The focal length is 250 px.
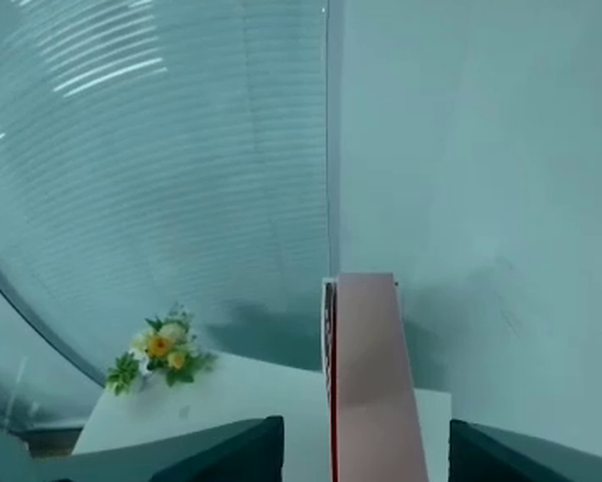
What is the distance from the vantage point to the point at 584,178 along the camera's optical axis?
0.217 metres

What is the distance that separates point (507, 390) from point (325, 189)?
657 millimetres

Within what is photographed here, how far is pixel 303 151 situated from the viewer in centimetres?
60.2

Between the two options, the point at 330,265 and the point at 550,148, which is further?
the point at 330,265

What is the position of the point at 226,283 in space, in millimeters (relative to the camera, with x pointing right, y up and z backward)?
(-235, -127, -797)

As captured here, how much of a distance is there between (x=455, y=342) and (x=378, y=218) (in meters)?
0.413

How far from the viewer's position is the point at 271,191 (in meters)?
0.653

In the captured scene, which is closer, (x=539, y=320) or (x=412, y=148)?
(x=539, y=320)

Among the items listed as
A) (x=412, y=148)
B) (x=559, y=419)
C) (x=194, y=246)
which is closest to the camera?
(x=559, y=419)

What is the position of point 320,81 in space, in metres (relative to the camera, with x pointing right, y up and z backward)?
(0.026, 0.340, -0.514)

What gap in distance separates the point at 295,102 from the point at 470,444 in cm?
61.4

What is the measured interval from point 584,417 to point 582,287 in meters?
0.232

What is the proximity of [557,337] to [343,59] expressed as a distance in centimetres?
66.3

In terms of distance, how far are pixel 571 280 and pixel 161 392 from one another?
819 millimetres

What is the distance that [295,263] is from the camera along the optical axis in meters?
0.781

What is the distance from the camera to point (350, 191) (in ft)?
2.081

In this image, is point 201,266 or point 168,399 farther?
point 201,266

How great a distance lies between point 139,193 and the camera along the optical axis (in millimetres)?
624

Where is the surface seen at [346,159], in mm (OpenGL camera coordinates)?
(102, 193, -591)

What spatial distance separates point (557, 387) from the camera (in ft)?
0.798

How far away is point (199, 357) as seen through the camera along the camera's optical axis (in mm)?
525

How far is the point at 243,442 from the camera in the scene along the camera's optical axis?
6.1cm

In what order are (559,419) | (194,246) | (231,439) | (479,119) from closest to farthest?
(231,439), (559,419), (479,119), (194,246)
